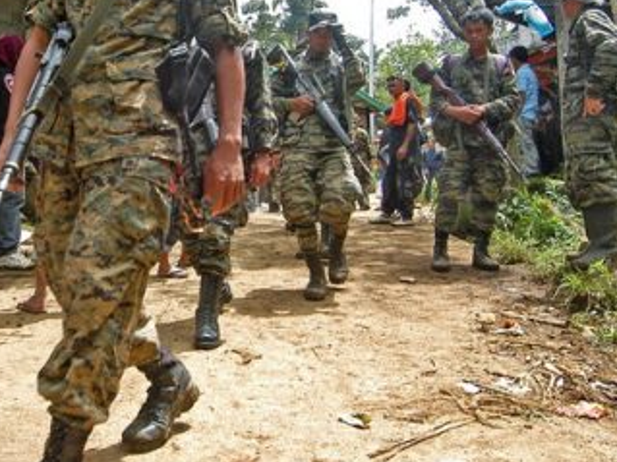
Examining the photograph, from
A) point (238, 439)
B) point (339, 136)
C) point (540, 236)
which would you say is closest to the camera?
point (238, 439)

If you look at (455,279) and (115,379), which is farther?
(455,279)

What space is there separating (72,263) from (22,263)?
409 cm

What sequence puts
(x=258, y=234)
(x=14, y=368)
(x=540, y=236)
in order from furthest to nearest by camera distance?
(x=258, y=234) > (x=540, y=236) > (x=14, y=368)

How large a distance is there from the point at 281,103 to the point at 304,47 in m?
0.80

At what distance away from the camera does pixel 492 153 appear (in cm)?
586

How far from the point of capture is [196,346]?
12.1 feet

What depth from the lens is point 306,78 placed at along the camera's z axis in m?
5.42

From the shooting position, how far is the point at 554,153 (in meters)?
10.0

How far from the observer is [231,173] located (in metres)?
2.16

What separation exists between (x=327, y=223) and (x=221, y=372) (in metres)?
2.01

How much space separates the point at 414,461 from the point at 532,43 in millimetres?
9323

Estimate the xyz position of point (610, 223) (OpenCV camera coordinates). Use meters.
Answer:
(2.04, -0.07, 5.34)

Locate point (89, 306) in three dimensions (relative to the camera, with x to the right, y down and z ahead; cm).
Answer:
(-61, 21, 188)

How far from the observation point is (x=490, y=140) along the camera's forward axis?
18.9ft

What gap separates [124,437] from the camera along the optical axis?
2.49 m

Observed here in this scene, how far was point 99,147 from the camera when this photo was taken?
6.59ft

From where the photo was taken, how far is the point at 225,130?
217 centimetres

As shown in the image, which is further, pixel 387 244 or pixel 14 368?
pixel 387 244

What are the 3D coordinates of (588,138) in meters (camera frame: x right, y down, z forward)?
(1.91, -0.67, 5.30)

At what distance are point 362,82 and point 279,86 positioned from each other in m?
0.72

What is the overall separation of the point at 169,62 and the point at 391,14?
135 ft

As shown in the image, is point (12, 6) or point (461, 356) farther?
point (12, 6)
